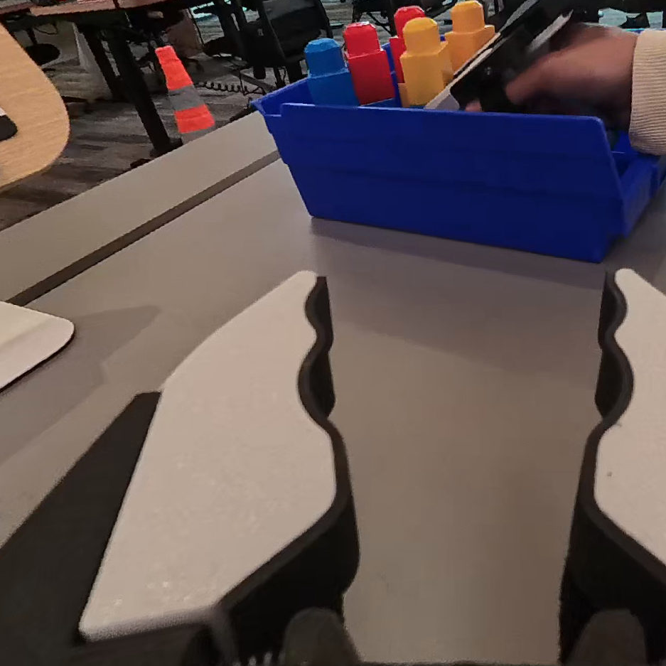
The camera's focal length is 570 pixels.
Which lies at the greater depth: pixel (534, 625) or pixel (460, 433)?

Pixel (460, 433) sits farther back.

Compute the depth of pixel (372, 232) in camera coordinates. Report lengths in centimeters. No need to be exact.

About 47 centimeters from the camera.

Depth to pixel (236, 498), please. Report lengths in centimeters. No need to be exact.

Close to 8 centimeters.

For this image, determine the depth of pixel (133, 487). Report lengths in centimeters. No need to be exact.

Somewhere near 8 centimeters.

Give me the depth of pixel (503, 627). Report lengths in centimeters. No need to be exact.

Pixel (503, 627) sits about 20 centimeters away.

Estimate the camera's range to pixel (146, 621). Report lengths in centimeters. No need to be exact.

7 centimeters from the camera.

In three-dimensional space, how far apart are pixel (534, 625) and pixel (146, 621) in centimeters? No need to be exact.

It comes to 17 centimeters.

